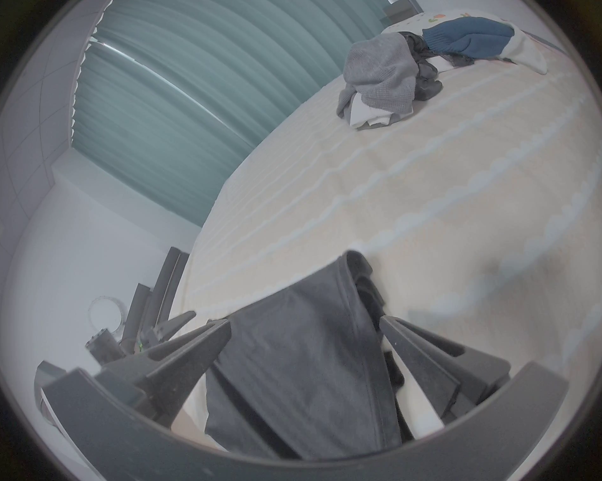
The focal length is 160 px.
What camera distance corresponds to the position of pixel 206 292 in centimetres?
41.6

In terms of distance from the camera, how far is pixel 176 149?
133.4 centimetres

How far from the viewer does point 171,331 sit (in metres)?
0.19

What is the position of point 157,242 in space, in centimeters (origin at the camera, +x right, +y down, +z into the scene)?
(-198.6, 2.6, 182.7)

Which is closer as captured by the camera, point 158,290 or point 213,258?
point 213,258

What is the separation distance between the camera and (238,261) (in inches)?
13.78

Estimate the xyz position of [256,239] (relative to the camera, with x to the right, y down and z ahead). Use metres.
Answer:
(-0.092, -0.002, 0.334)

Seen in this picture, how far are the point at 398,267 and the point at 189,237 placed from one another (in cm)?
273.9

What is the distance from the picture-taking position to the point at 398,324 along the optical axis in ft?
0.24

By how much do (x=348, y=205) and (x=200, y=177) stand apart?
2.04m

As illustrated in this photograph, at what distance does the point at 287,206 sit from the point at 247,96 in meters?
1.37

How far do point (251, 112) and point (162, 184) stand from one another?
4.979ft

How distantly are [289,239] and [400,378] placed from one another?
21.6 centimetres

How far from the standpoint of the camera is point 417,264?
0.12 metres

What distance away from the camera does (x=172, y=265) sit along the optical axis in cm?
186.1

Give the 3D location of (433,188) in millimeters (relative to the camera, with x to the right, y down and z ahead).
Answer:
(128, -50, 127)

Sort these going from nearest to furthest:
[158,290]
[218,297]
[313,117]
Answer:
[218,297] < [313,117] < [158,290]

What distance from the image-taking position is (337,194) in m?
0.22

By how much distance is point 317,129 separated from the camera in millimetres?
405

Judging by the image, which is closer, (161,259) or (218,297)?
(218,297)

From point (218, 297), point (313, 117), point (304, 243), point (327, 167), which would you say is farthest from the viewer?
point (313, 117)

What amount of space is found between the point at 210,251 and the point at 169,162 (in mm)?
1716

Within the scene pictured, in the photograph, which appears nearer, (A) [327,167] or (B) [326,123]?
(A) [327,167]
